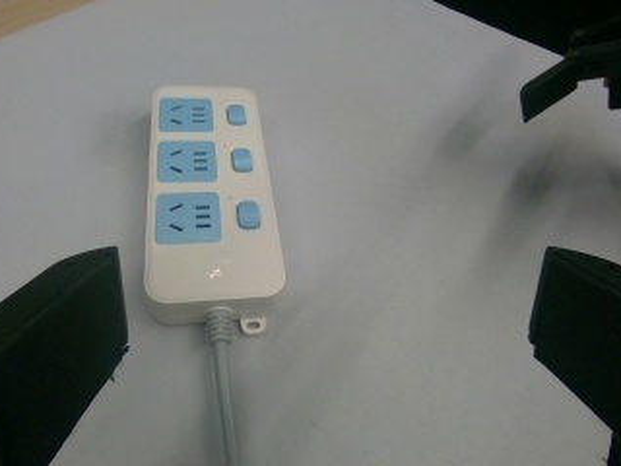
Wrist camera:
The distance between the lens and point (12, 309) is 6.1 centimeters.
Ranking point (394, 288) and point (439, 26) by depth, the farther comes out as point (439, 26).
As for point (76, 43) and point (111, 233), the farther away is point (76, 43).
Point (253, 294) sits 20.9 centimeters from the camera.
